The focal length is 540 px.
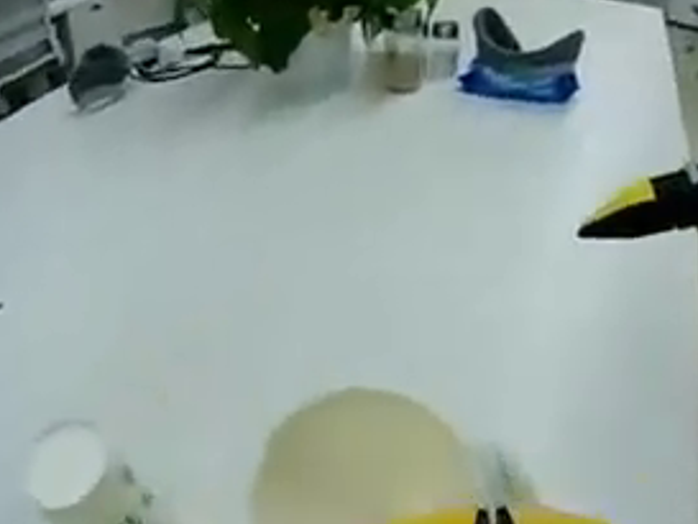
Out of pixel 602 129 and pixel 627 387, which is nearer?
pixel 627 387

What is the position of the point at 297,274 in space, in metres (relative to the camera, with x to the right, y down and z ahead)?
(-0.044, 0.011, 0.460)

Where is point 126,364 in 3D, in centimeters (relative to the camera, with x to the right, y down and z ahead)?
(-17.6, 7.7, 39.1)

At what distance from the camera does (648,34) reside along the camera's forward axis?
3.746 ft

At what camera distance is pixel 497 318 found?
1.301 ft

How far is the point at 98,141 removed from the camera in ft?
2.462

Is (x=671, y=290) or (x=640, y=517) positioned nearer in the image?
(x=640, y=517)

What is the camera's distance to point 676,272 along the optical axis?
16.21 inches

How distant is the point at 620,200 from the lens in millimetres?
271

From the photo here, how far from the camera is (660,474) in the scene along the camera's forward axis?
0.882 feet

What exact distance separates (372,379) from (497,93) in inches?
21.50

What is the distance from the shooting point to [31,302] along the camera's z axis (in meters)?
0.460

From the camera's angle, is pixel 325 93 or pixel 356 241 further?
pixel 325 93

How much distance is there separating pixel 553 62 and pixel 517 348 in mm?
515

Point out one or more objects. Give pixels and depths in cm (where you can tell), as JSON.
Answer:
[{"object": "round white table", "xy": [295, 228], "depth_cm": 51.6}, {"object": "white paper cup", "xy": [359, 484]}]

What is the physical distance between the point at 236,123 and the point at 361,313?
17.19 inches

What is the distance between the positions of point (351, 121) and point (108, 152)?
35.5 centimetres

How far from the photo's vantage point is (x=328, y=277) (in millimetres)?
454
